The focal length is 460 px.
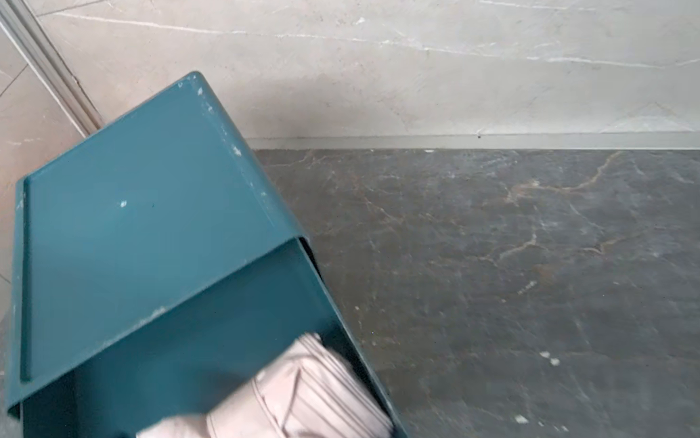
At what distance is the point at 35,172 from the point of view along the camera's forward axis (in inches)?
12.84

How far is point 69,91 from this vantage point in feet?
2.184

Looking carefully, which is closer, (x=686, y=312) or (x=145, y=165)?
(x=145, y=165)

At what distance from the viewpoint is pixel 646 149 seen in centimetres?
52.7

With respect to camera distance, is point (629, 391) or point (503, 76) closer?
point (629, 391)

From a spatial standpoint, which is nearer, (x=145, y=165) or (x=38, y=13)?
(x=145, y=165)

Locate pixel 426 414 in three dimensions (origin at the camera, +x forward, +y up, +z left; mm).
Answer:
(403, -147, -55)

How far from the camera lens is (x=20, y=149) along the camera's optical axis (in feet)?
1.986

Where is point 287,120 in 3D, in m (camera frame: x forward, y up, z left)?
(0.634, 0.130, 0.091)

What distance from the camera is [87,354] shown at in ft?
0.703

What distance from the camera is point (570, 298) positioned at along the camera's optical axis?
1.463ft

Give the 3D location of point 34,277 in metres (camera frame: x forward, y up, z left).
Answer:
(0.261, -0.038, 0.209)

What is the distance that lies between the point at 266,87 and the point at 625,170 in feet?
1.272

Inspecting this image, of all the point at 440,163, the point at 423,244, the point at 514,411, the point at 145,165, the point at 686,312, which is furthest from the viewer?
the point at 440,163

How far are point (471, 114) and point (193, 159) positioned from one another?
37.2 centimetres

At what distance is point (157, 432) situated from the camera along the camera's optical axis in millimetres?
206

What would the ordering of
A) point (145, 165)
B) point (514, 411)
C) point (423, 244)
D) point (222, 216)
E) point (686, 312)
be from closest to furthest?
point (222, 216) < point (145, 165) < point (514, 411) < point (686, 312) < point (423, 244)

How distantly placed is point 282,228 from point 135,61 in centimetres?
51.6

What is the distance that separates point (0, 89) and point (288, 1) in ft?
1.492

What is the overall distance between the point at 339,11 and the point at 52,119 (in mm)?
505

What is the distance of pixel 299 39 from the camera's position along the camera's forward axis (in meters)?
0.537

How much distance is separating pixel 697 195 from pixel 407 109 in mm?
262

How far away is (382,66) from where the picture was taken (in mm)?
546
